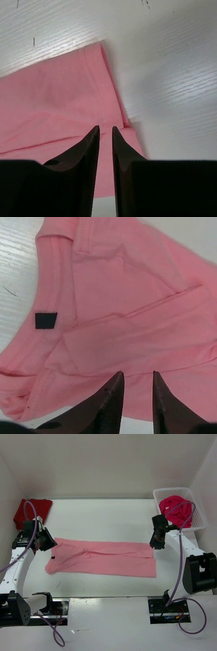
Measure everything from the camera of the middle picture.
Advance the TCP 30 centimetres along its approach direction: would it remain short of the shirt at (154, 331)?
nope

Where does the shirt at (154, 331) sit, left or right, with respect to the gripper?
right

